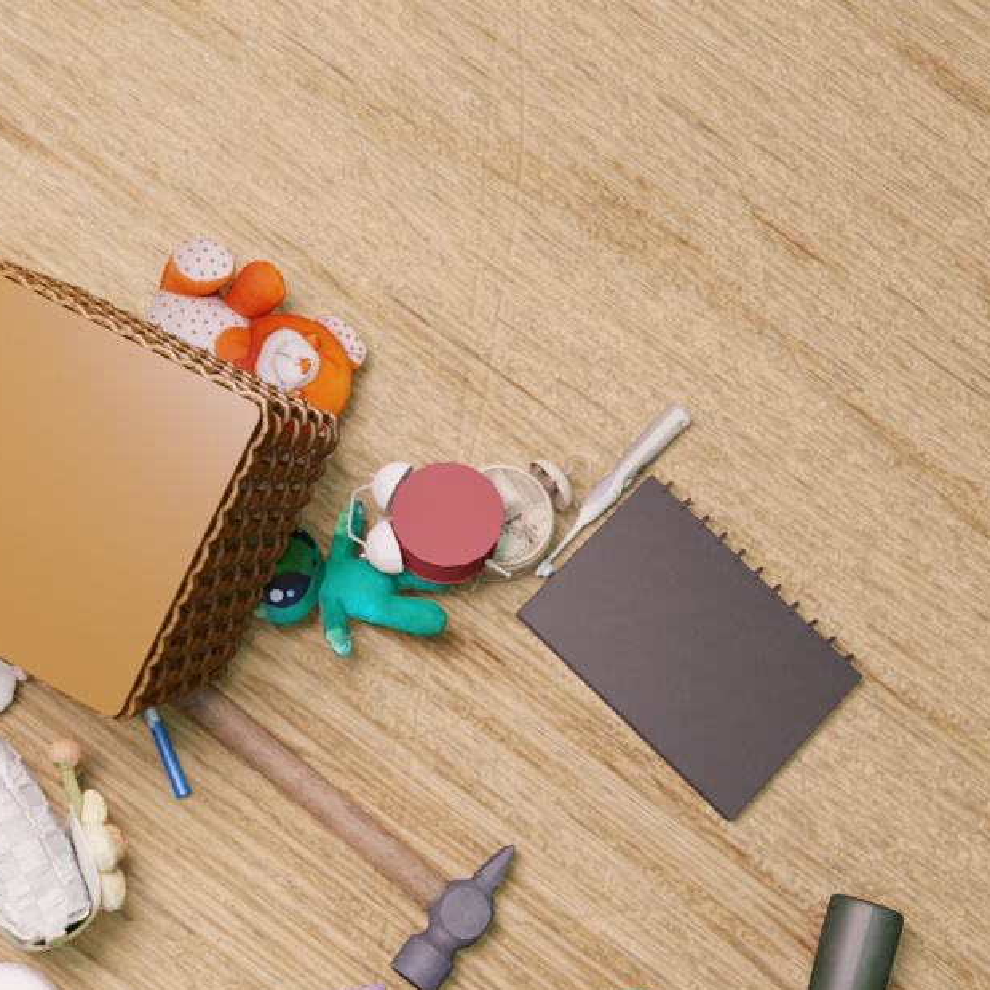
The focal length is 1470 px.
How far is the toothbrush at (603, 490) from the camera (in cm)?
117.5
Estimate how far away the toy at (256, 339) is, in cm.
113.1
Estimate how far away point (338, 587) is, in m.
1.08
